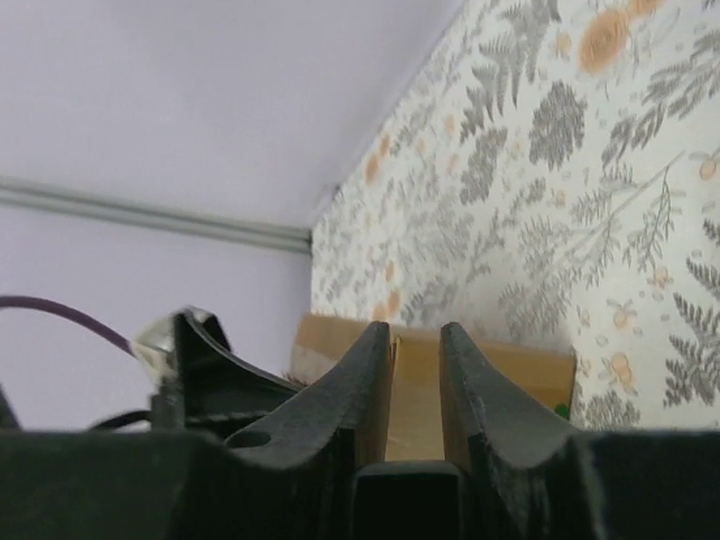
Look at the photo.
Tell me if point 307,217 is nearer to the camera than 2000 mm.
Yep.
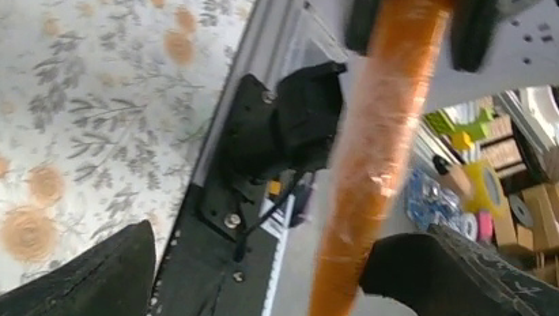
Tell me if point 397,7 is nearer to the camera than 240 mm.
Yep.
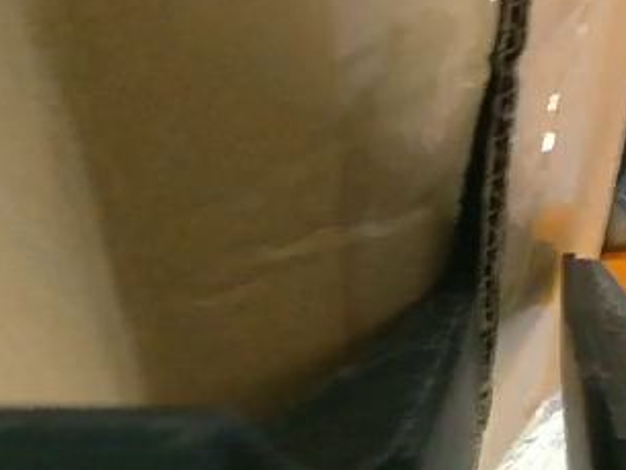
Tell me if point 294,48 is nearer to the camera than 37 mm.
Nope.
